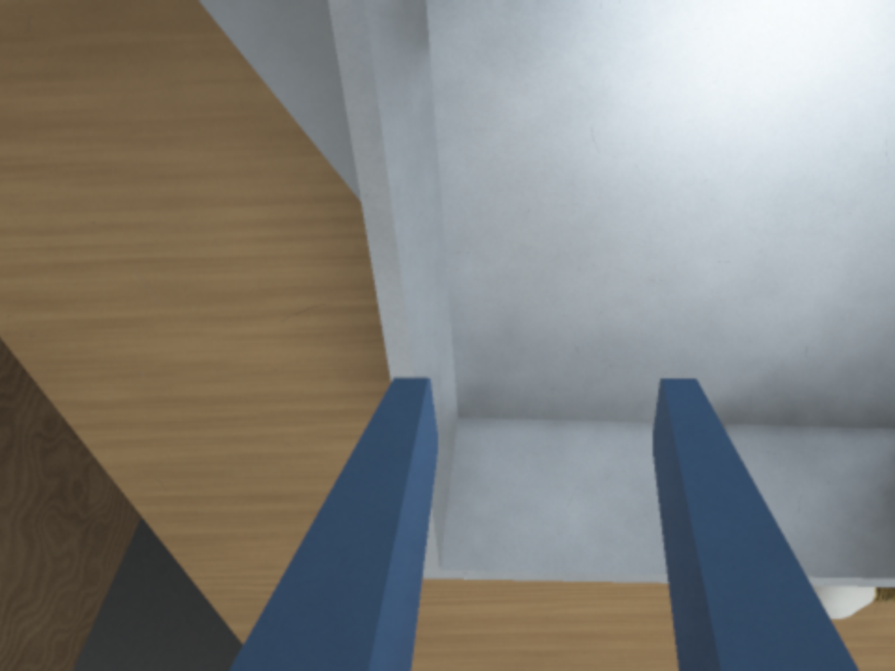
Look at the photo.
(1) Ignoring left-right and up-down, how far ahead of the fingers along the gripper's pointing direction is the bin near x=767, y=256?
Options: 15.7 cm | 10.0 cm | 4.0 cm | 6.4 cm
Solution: 10.0 cm
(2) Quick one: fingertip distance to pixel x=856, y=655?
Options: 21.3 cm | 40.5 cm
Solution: 40.5 cm
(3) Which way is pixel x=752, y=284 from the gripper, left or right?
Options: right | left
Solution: right
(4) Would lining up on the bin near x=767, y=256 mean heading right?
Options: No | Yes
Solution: Yes
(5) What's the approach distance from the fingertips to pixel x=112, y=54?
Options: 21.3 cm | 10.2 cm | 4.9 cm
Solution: 10.2 cm
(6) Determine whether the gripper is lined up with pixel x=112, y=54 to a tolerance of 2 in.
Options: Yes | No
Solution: No
